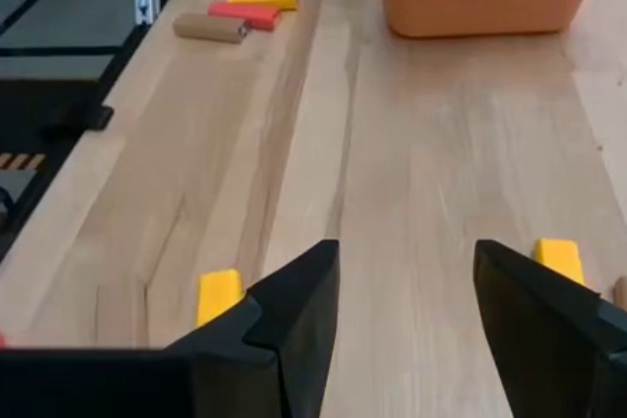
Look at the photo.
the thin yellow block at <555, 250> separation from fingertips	191 mm
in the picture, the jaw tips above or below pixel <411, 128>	below
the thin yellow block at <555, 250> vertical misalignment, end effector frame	down: 79 mm
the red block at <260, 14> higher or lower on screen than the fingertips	higher
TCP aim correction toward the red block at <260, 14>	left: 122 mm, then up: 49 mm
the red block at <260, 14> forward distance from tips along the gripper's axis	399 mm
